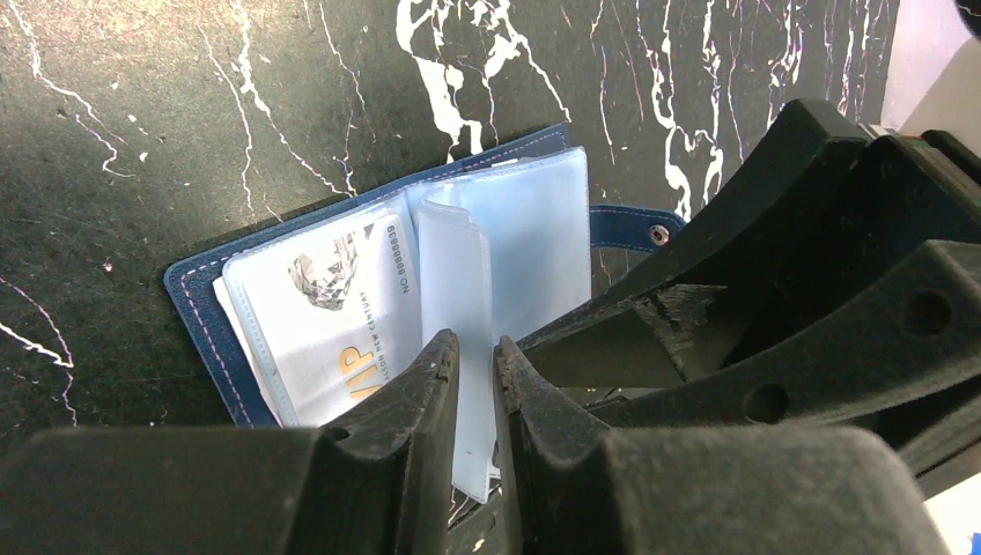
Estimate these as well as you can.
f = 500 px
Input: sideways move needed to align with the pale credit card at (324, 312)?
Output: 4.6 cm left or so.
Input: Teleop check — nudging the hand 2 cm forward, would it still be short of the pale credit card at (324, 312)?
Output: nope
